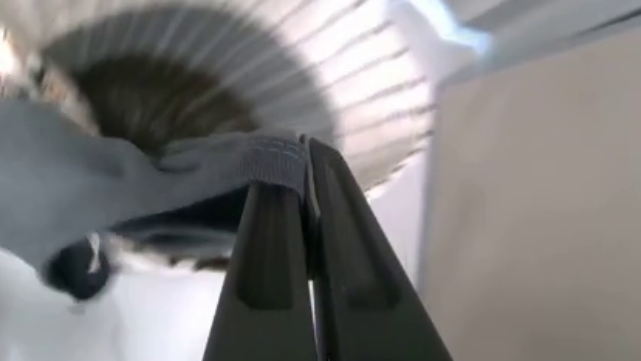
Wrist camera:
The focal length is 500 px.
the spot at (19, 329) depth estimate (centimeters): 70.3
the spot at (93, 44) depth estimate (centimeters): 58.3
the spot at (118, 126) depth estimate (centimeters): 82.4
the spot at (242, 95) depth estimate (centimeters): 80.0
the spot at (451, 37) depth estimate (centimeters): 146.0
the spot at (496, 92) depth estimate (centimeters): 124.5
